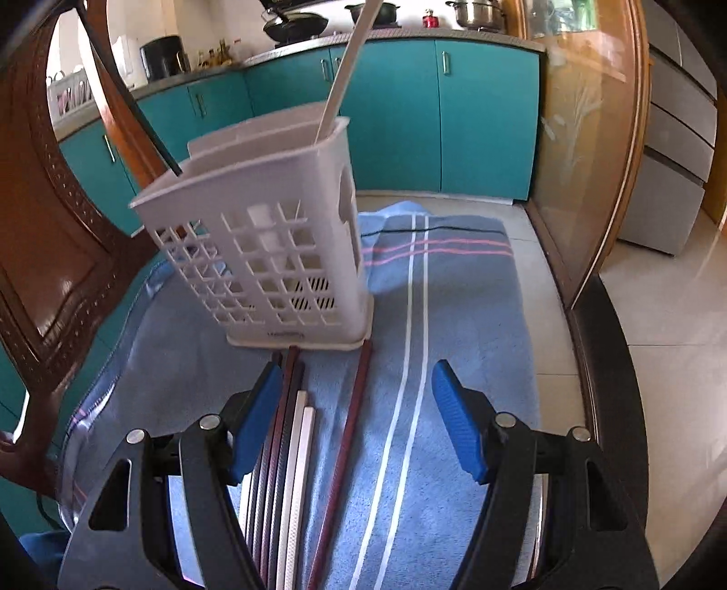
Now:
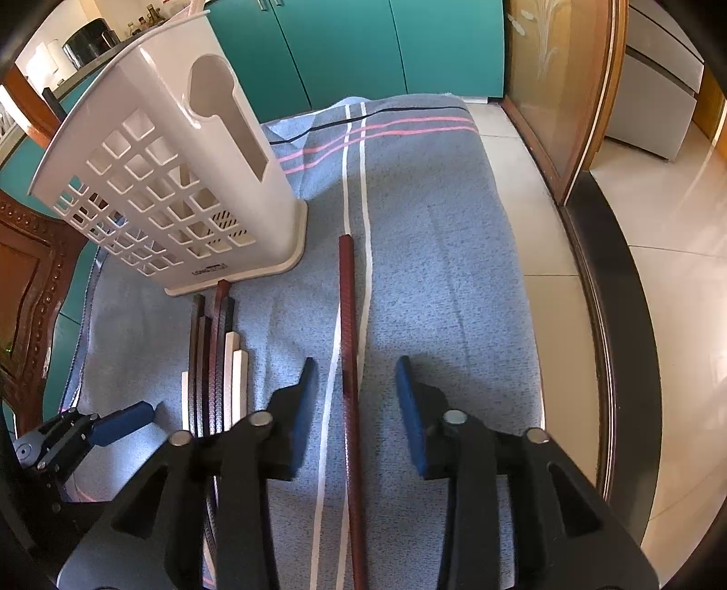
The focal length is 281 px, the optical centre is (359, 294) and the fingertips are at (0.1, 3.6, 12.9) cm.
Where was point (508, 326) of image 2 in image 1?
[523, 409]
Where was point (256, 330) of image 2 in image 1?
[326, 393]
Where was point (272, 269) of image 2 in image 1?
[343, 346]
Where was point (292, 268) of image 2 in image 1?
[359, 348]
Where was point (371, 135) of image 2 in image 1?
[433, 249]
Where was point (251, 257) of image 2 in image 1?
[329, 333]
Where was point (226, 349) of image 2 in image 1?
[297, 404]
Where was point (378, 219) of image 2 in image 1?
[434, 321]
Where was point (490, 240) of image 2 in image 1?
[515, 348]
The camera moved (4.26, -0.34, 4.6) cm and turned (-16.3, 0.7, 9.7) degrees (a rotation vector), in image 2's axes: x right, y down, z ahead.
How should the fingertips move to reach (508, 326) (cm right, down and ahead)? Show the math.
In image 1: (523, 409)
Lens distortion: too large to triangulate
Depth: about 11.5 cm
Right of the camera: about 6.8 cm
Down from the camera: about 1.4 cm
Offset = (right, down, depth) - fingertips = (6.8, 1.4, 11.5) - (0.1, 3.6, 12.9) = (6.7, -2.2, -1.4) cm
Would the fingertips close on that exact spot? no
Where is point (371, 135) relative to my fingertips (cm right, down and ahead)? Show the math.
In image 1: (433, 249)
Lens distortion: noticeable, but triangulation still works here
With the camera's turn undone = (433, 249) rotated by (16.3, -0.7, -9.7) degrees = (420, 148)
Shift in x = 420 - 371 = 49 px
Pixels from centre = 420 - 359 = 61 px
Depth = (focal length * move right - pixels from centre * move ahead) / shift = (281 * 4.26 - 61 * 4.6) / 49 = (1197.06 - 280.6) / 49 = 916.46 / 49 = 18.7 cm
Right of the camera: about 0.9 cm
Down from the camera: about -12.0 cm
Offset = (right, down, depth) - fingertips = (0.9, -12.0, 18.7) - (0.1, 3.6, 12.9) = (0.8, -15.6, 5.8) cm
Would the fingertips close on that exact spot? no
